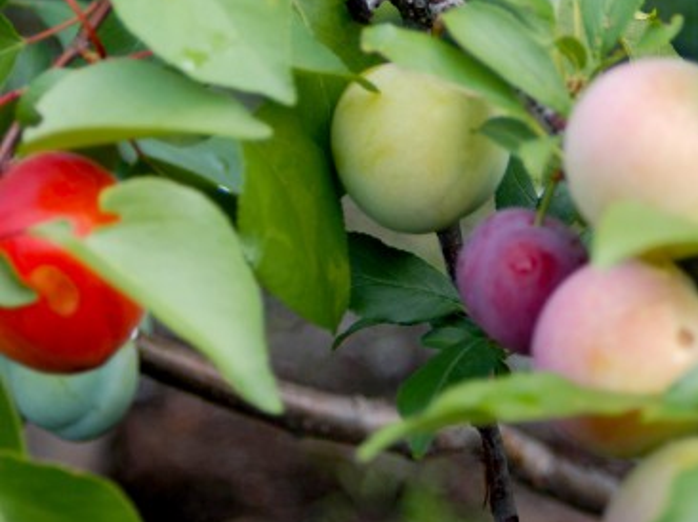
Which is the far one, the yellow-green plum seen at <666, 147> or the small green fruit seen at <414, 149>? The small green fruit.
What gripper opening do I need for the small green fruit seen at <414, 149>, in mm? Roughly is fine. 40 mm.
